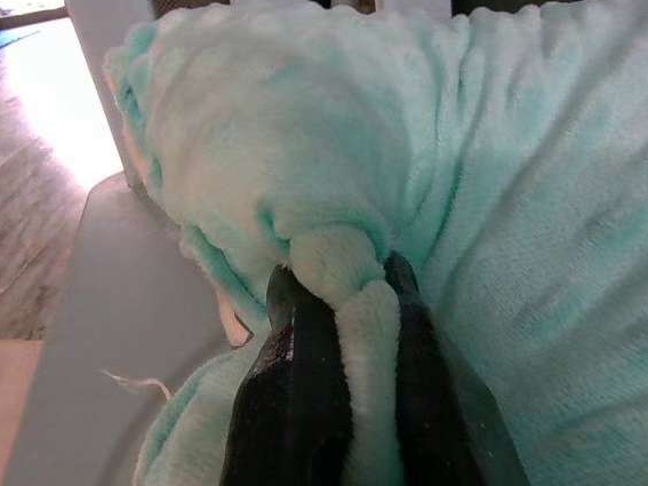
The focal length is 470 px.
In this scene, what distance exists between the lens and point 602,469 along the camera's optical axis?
77 mm

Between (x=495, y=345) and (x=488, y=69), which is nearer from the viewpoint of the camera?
(x=495, y=345)

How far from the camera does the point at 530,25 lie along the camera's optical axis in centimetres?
13.7

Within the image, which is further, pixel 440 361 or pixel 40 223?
pixel 40 223

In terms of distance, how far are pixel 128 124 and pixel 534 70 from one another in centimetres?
11.8

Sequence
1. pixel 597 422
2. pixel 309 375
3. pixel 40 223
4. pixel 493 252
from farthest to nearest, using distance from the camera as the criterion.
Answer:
1. pixel 40 223
2. pixel 493 252
3. pixel 597 422
4. pixel 309 375

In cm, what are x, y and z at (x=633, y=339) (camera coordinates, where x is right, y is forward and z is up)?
(5.9, 8.9, -1.8)

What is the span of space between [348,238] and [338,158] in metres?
0.02

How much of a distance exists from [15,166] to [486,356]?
1.33 meters

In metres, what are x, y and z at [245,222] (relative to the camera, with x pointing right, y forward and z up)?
(-0.015, 0.088, 0.004)

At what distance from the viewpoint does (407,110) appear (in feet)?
0.40

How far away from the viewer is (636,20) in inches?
5.10

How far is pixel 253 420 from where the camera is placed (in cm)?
6.1

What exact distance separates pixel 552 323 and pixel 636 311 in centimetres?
1.5

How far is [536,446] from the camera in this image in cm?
8.4

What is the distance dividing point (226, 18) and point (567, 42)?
95 mm

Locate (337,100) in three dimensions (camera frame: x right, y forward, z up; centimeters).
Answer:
(0.3, 10.6, 3.2)

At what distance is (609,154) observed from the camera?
11.3cm

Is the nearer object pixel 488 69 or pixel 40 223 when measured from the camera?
pixel 488 69

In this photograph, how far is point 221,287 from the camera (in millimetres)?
113

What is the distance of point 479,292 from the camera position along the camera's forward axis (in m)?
0.11

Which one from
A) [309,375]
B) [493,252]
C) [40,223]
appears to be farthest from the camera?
[40,223]

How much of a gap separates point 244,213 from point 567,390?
0.07m
